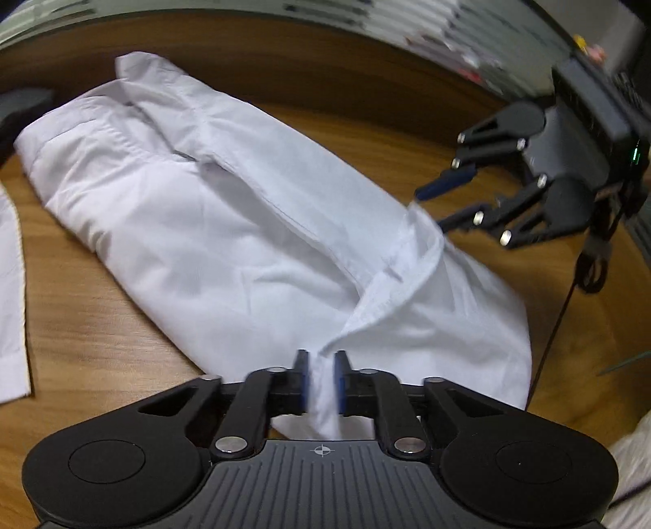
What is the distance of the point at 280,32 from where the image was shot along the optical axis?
0.862 ft

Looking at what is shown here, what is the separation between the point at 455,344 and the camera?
18.0 cm

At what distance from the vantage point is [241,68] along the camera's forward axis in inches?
11.21

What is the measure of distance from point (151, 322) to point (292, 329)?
0.081 m

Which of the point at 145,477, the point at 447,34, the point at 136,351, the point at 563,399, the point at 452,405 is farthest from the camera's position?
the point at 447,34

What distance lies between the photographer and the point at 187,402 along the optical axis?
75mm

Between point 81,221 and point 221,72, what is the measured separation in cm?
24.5

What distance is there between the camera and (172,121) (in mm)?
201

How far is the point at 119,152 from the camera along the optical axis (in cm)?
16.5

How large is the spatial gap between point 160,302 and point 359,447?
0.427 feet

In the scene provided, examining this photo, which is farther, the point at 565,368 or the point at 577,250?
the point at 577,250

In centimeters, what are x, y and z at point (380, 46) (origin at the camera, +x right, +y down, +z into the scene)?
(7.0, -29.3, 30.7)

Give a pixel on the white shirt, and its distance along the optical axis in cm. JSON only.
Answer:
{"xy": [228, 228], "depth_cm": 16.6}

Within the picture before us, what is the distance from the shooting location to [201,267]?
0.502ft

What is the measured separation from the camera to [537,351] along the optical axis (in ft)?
0.781

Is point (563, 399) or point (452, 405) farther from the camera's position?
point (563, 399)

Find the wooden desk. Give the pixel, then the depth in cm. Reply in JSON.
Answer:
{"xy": [94, 326], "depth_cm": 13.6}

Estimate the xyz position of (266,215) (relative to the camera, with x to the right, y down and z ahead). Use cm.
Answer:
(-3.5, -3.5, 17.5)

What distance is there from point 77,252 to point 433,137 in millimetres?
481
